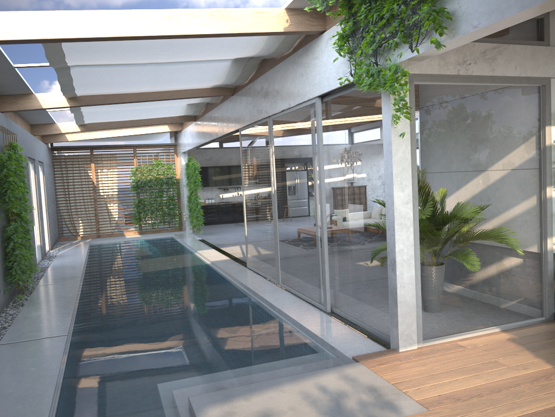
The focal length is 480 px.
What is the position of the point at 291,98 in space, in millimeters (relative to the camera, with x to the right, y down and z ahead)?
(201, -1536, 6726)

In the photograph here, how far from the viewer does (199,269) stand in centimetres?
995

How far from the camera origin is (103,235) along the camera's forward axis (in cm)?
1646

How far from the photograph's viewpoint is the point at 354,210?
17.9 feet

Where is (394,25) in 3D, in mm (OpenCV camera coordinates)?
(985, -1531, 4034)

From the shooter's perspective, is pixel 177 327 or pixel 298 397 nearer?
pixel 298 397

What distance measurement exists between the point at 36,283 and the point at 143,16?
5545 millimetres

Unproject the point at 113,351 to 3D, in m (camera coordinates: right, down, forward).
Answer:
(-1.83, 1.58, 5.35)

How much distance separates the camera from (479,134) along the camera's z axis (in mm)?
4925

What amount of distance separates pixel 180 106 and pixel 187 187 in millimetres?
4759

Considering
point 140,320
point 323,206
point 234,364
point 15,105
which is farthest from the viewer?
point 15,105

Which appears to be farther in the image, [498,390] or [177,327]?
[177,327]

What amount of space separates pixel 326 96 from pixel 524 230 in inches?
107

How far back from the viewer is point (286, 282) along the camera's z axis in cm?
751

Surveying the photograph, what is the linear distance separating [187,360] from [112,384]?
2.56 ft

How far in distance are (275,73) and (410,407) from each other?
17.0ft

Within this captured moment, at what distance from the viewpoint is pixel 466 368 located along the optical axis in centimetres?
419

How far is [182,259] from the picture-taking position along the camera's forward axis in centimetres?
1138

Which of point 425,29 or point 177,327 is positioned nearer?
point 425,29

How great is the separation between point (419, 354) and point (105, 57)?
4943 mm

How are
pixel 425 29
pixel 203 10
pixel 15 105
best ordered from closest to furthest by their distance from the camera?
pixel 425 29
pixel 203 10
pixel 15 105

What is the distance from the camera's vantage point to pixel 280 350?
16.7ft

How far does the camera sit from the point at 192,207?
1599cm
